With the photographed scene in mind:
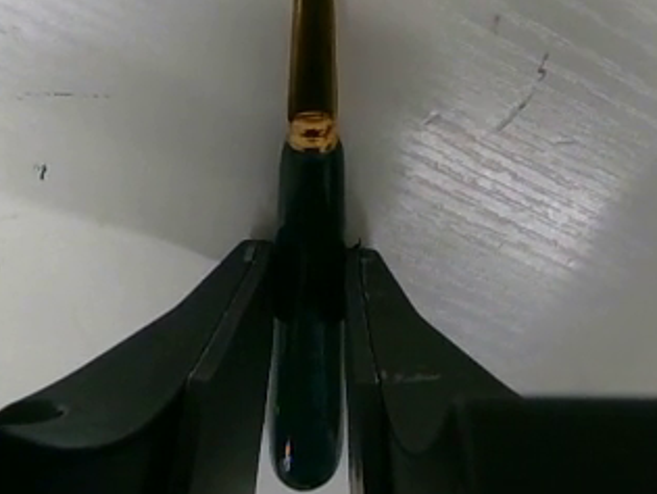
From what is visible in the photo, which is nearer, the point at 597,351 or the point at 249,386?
the point at 249,386

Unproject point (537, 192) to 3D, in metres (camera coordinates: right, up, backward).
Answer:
(0.037, 0.010, -0.143)

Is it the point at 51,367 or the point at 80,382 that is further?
the point at 51,367

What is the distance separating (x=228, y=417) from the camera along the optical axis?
9.6cm

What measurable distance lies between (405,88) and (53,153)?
59 mm

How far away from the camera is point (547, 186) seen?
0.14 metres

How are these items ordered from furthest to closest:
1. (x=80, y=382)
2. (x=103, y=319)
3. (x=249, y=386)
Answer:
(x=103, y=319), (x=249, y=386), (x=80, y=382)

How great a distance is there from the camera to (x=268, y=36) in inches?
4.88

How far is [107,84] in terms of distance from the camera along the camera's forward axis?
12.8 cm

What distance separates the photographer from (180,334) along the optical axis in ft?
0.33

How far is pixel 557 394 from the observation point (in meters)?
0.17

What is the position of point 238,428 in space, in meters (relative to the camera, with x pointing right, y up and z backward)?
(-0.011, -0.023, -0.105)

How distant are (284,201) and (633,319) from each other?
2.97 inches

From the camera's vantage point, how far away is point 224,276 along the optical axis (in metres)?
0.12

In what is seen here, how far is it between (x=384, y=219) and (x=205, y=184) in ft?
0.10

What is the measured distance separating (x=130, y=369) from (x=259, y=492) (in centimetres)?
11.2

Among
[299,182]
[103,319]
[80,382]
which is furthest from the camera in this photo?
[103,319]

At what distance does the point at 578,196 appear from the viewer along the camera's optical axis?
0.474 feet

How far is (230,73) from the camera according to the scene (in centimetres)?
12.8

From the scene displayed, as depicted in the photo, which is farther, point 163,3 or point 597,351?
point 597,351

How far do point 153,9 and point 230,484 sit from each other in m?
0.07

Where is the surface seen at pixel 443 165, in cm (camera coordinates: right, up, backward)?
(2.0, 1.4, -13.9)

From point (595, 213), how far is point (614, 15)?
3.8cm
